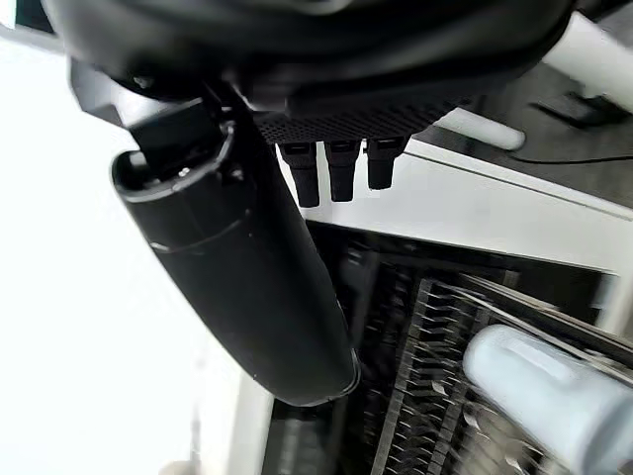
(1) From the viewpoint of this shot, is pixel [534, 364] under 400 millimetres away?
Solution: yes
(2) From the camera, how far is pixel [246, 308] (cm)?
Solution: about 6 centimetres
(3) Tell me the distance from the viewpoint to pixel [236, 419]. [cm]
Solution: about 34 centimetres
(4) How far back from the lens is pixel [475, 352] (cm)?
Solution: about 35 centimetres
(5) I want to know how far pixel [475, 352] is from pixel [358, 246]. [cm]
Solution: about 18 centimetres
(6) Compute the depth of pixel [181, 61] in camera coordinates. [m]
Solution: about 0.05 metres
